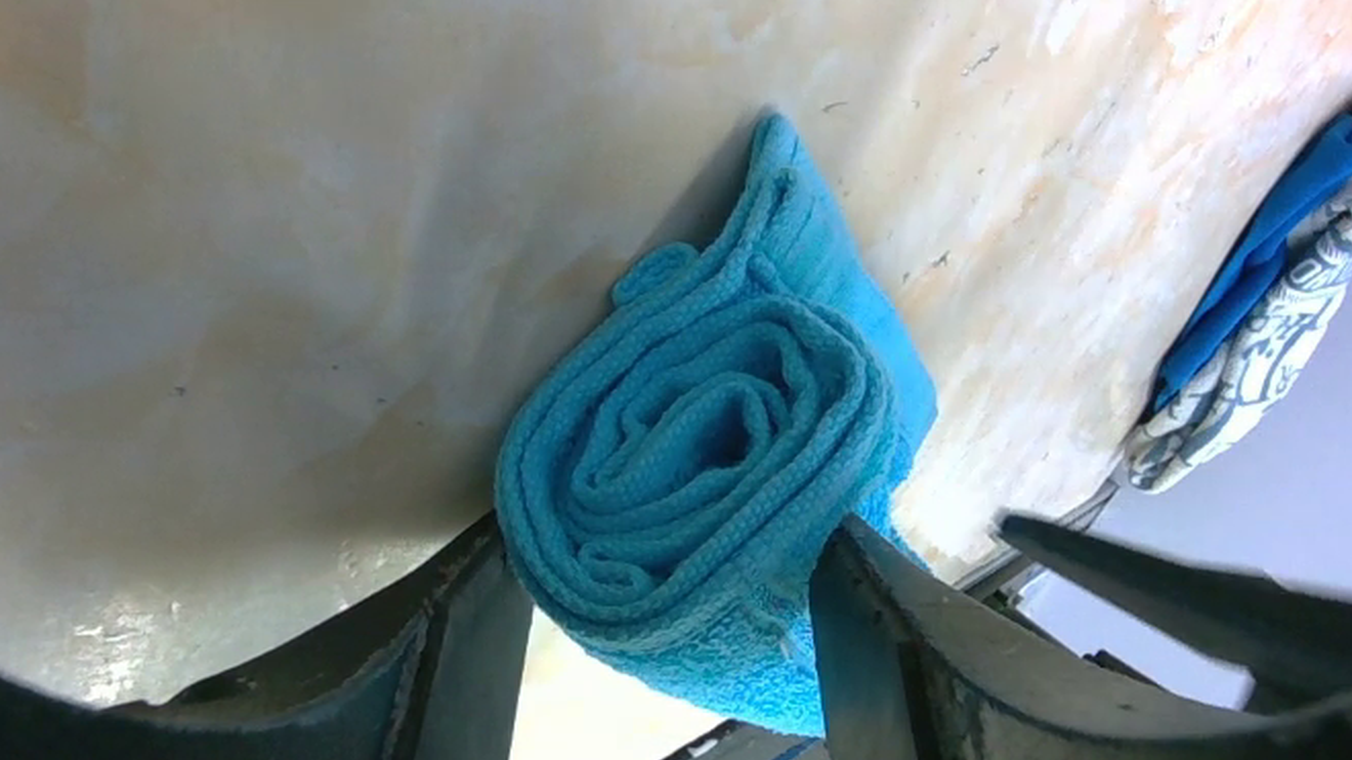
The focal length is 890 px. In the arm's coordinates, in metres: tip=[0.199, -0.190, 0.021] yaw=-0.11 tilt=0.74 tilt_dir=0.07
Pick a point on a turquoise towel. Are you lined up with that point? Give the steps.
Turquoise towel: pixel (724, 425)
Spot straight below the gripper: (663, 520)
Error right in the image ≈ 0.005 m
Error up in the image ≈ 0.026 m
Image right, in the arm's axes = (cos(yaw), sin(yaw)) = (cos(-0.11), sin(-0.11)) = (0.994, -0.110)
Image up, in the arm's axes = (-sin(yaw), cos(yaw)) = (0.110, 0.994)
Move = error right · image right + error up · image up = 0.005 · (0.994, -0.110) + 0.026 · (0.110, 0.994) = (0.008, 0.025) m
New position = tip + move = (0.199, -0.190) + (0.008, 0.025) = (0.207, -0.165) m
Length of the move = √(0.008² + 0.025²) = 0.026 m
Lined up (within 0.02 m)? 0.026 ≥ 0.02, so no
